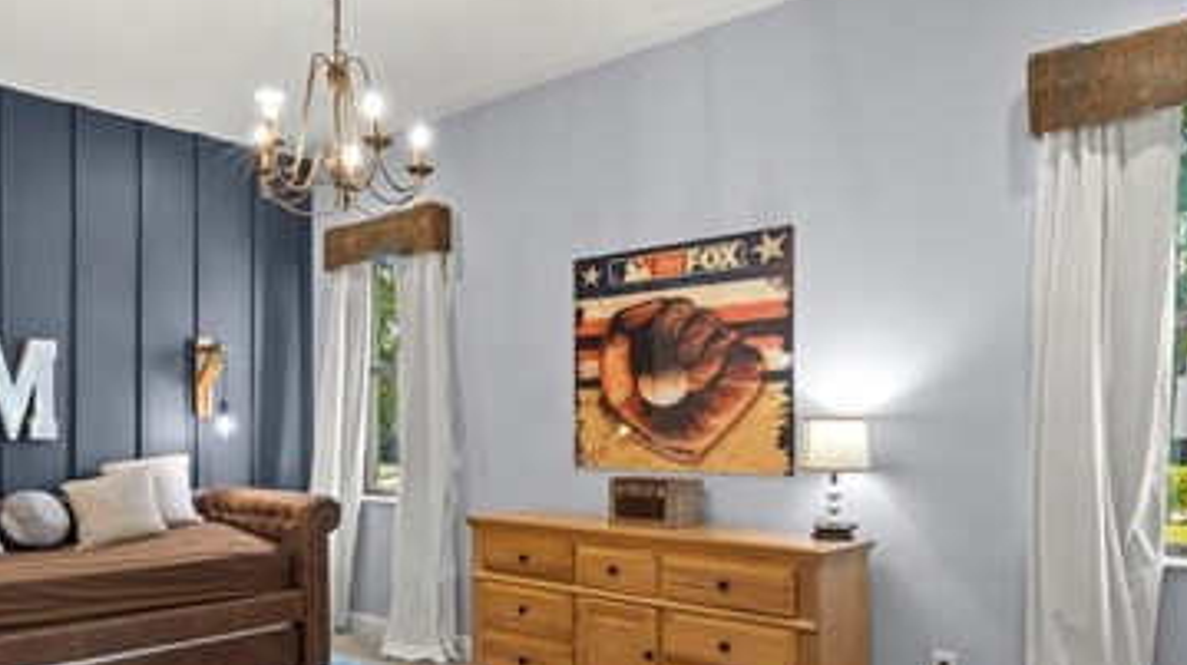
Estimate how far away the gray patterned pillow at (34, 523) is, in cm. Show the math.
Edge pixels: (0, 520), (72, 520)
Physical size ≈ 35.7 cm
Size in the image = 72 − 0 = 72 px
Focal length ≈ 970 px
Depth = focal length × physical size ÷ size in the image = 970 × 35.7 ÷ 72 = 481.0 cm
